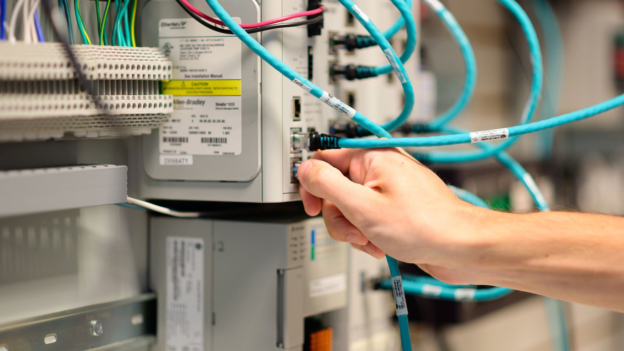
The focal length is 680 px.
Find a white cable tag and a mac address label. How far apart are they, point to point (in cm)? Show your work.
White cable tag: pixel (399, 296), depth ≈ 41.1 cm
Mac address label: pixel (201, 90), depth ≈ 41.7 cm
Offset across the image ≈ 17.4 cm
Depth offset = 41.7 - 41.1 = 0.6 cm
Total distance = √(offset across the image² + depth offset²) = √(17.4² + 0.6²) = 17.4 cm
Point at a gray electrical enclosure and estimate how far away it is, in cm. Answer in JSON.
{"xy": [243, 281], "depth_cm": 44.6}
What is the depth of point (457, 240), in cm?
36.7
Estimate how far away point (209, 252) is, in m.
0.46
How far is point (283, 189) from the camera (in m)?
0.41
